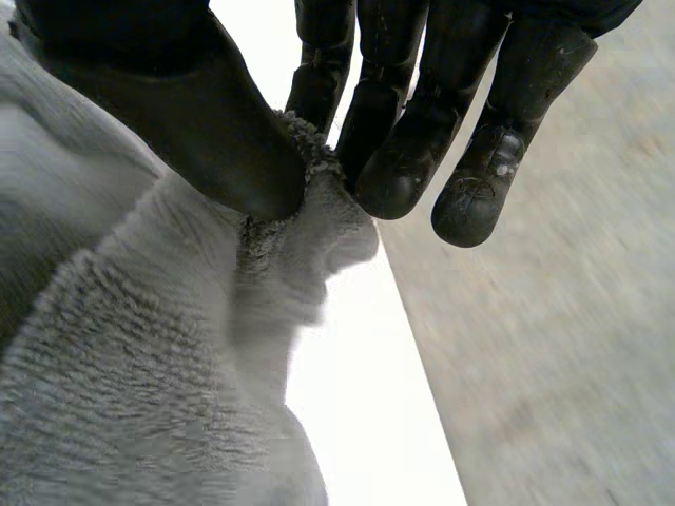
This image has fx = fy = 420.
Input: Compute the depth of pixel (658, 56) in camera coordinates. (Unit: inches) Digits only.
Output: 23.8
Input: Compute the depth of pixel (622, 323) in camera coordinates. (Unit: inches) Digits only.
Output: 20.5
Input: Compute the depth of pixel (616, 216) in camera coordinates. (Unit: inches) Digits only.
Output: 22.1
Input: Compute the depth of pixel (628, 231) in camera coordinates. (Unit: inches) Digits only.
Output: 21.6
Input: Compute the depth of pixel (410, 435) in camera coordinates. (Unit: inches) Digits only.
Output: 18.6
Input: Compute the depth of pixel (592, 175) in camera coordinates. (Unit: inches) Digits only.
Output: 23.4
